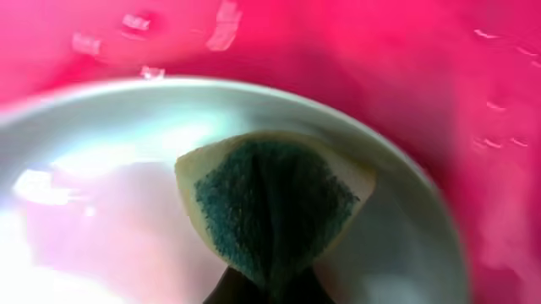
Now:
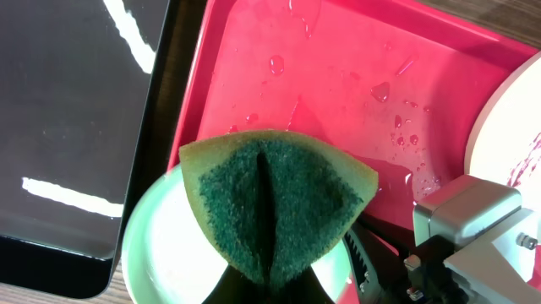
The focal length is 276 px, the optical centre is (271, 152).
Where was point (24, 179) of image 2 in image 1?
out of view
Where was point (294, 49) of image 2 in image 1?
out of view
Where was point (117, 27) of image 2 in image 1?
out of view
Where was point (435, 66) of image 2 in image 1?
out of view
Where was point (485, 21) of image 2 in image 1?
out of view
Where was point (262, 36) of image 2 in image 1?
out of view
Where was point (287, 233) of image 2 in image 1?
moved
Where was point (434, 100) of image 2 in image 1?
out of view
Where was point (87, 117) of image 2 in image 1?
out of view
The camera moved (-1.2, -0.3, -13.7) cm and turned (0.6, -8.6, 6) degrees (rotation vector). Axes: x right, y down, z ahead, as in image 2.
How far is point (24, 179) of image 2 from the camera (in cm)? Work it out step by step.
Match in image 1: out of view, so can't triangulate
Depth ≈ 22.2 cm
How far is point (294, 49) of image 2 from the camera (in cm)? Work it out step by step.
Match in image 1: out of view, so can't triangulate
Depth ≈ 20.4 cm
